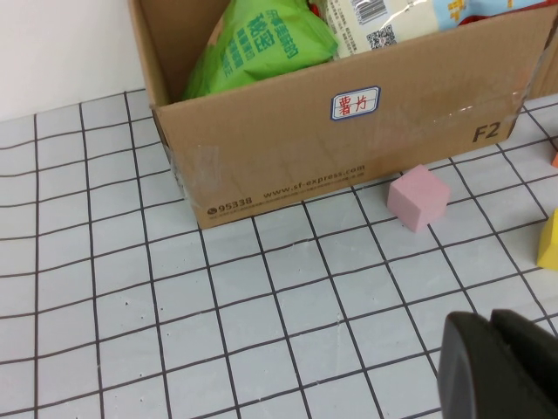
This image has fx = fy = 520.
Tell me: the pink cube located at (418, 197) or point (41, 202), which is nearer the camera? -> the pink cube located at (418, 197)
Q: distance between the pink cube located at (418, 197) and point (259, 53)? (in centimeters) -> approximately 17.1cm
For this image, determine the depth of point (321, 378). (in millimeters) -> approximately 386mm
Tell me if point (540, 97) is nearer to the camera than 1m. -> yes
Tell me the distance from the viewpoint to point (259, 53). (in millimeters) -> approximately 376mm
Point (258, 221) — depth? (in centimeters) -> approximately 47.1cm
